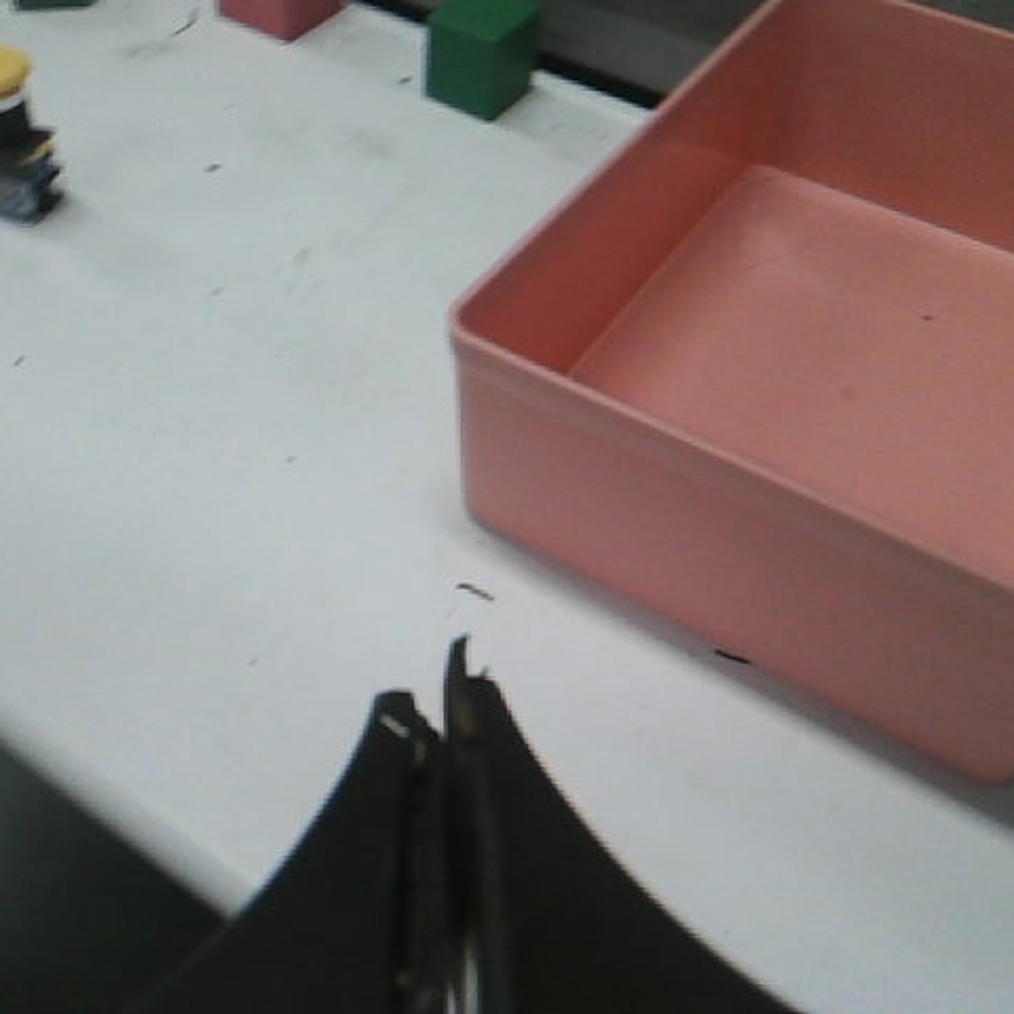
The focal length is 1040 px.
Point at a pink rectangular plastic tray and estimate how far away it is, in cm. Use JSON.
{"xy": [780, 381], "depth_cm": 47.0}
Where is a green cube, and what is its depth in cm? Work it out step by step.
Location: (480, 41)
Edge pixels: (427, 60), (535, 60)
Apparent span = 535 - 427 = 108 px
True span ≈ 6.2 cm
Depth = focal length · true span / apparent span = 1040 · 6.2 / 108 = 59.7 cm
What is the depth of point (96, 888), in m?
1.032
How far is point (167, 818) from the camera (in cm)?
34.2
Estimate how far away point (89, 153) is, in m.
0.583
